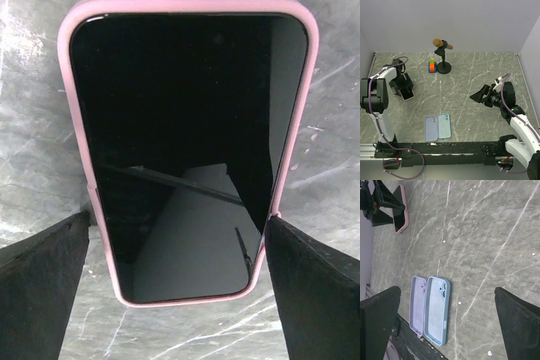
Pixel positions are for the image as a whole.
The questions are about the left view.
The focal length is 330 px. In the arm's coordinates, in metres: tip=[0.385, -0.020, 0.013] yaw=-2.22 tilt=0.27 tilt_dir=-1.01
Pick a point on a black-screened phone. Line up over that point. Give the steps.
Black-screened phone: at (188, 113)
Spot straight below the gripper: (176, 220)
Error right in the image ≈ 0.005 m
Error up in the image ≈ 0.056 m
Image right, in the arm's axes = (cos(yaw), sin(yaw)) = (cos(-2.22), sin(-2.22)) = (-0.605, -0.797)
Image up, in the arm's axes = (-sin(yaw), cos(yaw)) = (0.797, -0.605)
Move = error right × image right + error up × image up = 0.005 × (-0.605, -0.797) + 0.056 × (0.797, -0.605) = (0.042, -0.038) m
New position = tip + move = (0.385, -0.020) + (0.042, -0.038) = (0.427, -0.058) m
Distance to move = √(0.042² + (-0.038)²) = 0.057 m
Lined up to begin with (within 0.02 m)? 0.057 ≥ 0.02, so no
